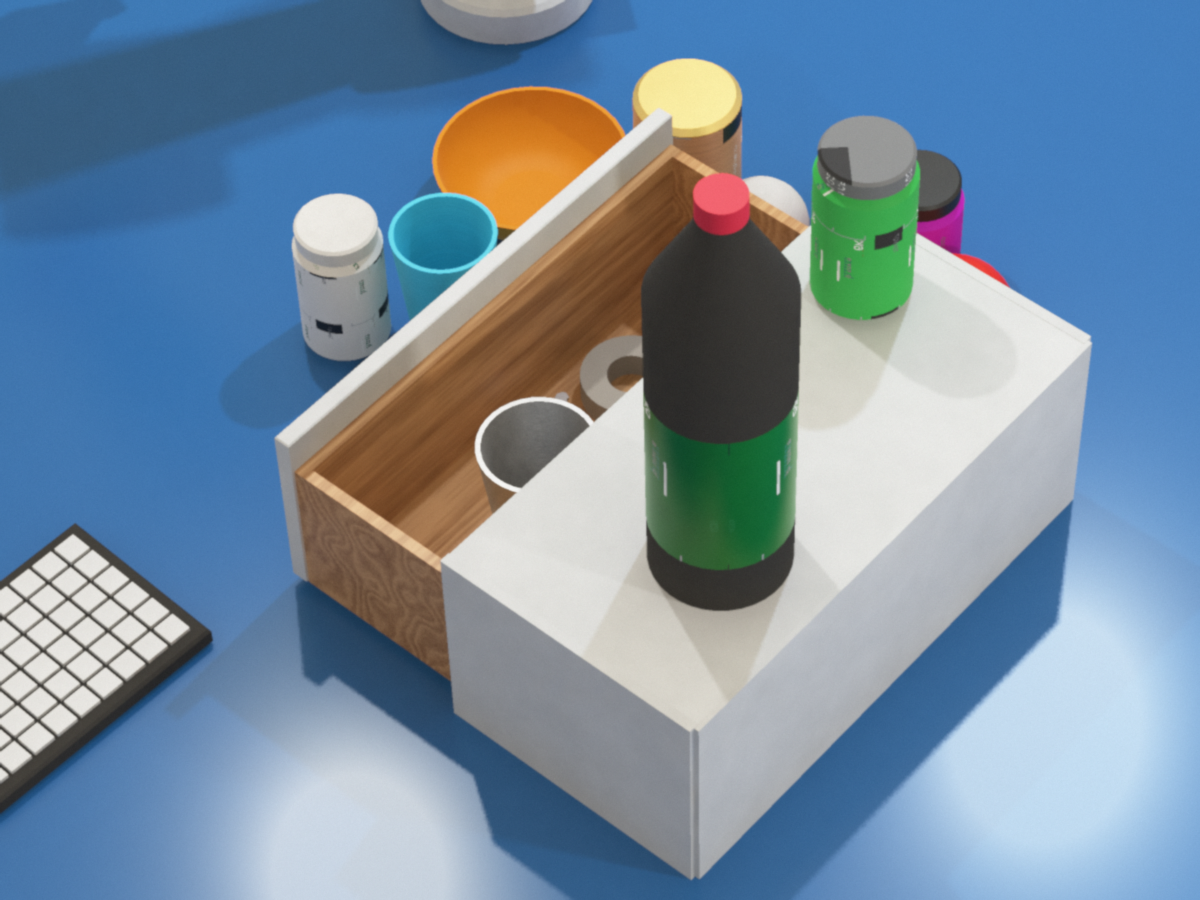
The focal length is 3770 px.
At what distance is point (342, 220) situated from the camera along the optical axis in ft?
8.141

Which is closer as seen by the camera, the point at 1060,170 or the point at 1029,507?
the point at 1029,507

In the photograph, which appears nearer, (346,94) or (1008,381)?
(1008,381)

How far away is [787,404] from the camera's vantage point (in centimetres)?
209.9

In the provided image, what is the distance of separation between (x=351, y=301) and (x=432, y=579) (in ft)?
0.901

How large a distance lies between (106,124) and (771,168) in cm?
47.6

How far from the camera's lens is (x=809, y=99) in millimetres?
2695

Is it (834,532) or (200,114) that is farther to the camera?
(200,114)

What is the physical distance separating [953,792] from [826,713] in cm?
9.3

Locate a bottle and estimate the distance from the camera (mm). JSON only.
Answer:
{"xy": [720, 405], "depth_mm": 2069}

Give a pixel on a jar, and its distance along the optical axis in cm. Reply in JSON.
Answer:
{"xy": [864, 218], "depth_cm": 227.6}

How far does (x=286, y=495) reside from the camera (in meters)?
2.360

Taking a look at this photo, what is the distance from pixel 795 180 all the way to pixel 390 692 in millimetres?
512

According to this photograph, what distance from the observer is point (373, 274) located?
2.492 metres

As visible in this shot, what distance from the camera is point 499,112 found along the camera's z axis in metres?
2.649

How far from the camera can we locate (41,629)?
2.391 m

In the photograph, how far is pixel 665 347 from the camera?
205.1cm

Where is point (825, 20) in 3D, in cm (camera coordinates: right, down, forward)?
(16.4, -31.3, 274.6)

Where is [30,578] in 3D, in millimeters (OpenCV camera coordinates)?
(-365, 82, 2417)
